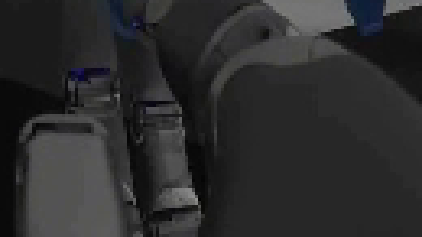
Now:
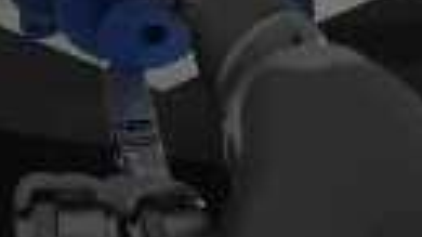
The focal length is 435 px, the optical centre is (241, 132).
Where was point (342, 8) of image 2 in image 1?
[409, 4]
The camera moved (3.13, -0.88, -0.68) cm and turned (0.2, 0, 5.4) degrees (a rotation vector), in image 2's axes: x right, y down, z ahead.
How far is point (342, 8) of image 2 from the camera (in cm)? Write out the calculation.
Same point in image 1: (409, 4)
Lens distortion: too large to triangulate
Estimated depth: about 26.9 cm
